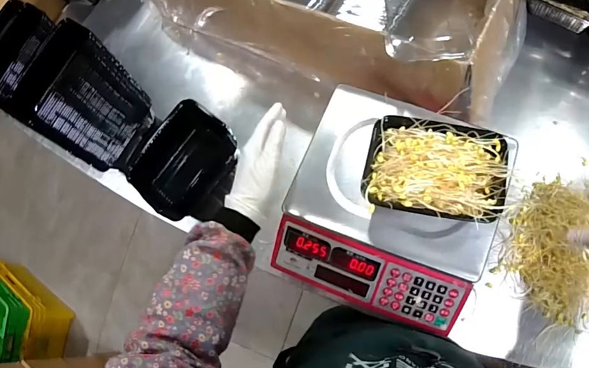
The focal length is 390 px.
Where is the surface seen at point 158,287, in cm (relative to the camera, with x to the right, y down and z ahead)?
(-15.2, 11.5, 40.8)

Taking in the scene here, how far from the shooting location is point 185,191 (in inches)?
27.15

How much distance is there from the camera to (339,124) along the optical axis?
572 millimetres

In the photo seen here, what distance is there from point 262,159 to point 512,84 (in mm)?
540

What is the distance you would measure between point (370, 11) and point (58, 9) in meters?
1.04

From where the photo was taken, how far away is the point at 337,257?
0.57 meters

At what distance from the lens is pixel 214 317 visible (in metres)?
0.40

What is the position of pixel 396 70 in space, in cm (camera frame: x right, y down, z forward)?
(14.9, -16.8, 55.1)

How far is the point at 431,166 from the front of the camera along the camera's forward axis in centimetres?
45.4

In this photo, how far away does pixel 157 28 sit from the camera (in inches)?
34.99

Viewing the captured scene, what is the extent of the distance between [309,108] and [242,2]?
243 millimetres

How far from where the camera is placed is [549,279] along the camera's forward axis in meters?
0.53

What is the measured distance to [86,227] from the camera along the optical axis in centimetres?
168.9

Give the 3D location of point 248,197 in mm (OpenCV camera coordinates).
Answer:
(-52, 16, 438)

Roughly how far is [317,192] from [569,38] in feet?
2.15

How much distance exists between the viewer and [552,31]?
2.194 ft
